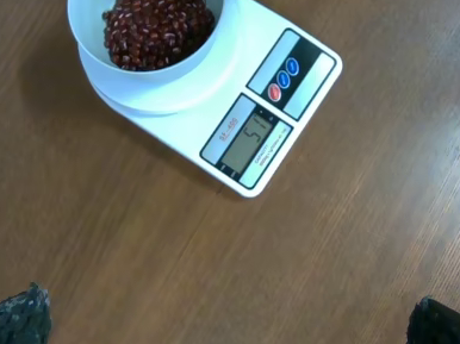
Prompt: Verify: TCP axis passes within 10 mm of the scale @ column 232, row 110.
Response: no

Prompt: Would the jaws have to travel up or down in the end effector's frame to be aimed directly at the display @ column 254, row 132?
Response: down

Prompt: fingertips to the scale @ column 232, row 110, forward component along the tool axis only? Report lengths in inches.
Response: 10.2 in

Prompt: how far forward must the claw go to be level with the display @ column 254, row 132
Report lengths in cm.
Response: 25.1 cm

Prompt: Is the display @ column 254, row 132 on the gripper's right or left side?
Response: right

